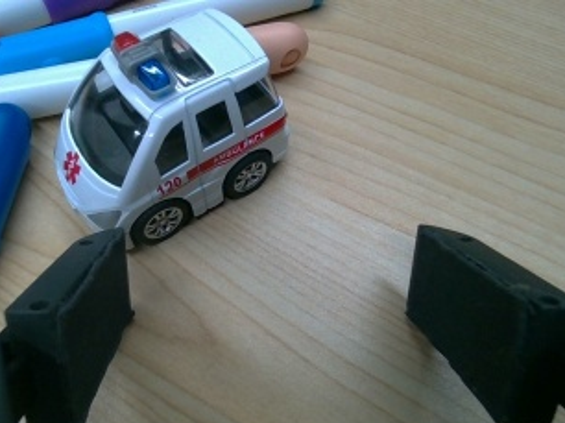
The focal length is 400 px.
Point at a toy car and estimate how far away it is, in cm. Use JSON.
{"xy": [172, 133], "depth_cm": 9.0}
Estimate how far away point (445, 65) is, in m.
0.152
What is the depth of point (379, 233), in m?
0.115
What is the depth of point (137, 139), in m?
0.090
